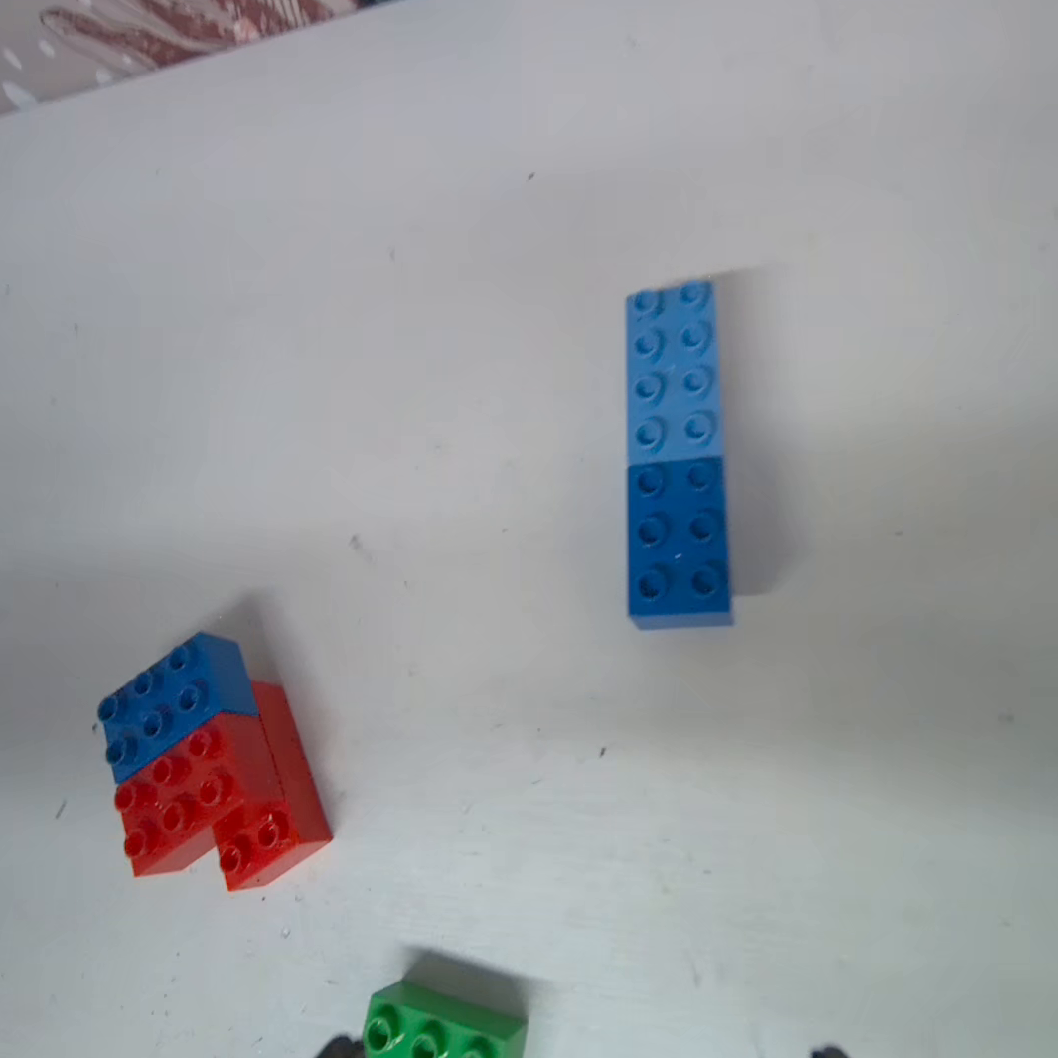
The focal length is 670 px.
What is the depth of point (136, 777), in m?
0.23
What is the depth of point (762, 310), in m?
0.24
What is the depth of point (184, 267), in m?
0.32
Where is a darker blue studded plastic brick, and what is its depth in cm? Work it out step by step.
Location: (198, 686)
Edges: (106, 734), (244, 666)
Size in pixels = √((244 − 106)² + (734 − 666)²) = 154 px
Actual size ≈ 5.4 cm
Distance from the camera = focal length × actual size ÷ size in pixels = 670 × 5.4 ÷ 154 = 23.5 cm
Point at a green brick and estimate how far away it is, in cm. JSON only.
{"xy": [442, 1047], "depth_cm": 20.4}
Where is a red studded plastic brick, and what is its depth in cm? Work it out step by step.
Location: (211, 774)
Edges: (166, 753), (215, 822)
Size in pixels = √((215 − 166)² + (822 − 753)²) = 85 px
Actual size ≈ 2.8 cm
Distance from the camera = focal length × actual size ÷ size in pixels = 670 × 2.8 ÷ 85 = 22.1 cm
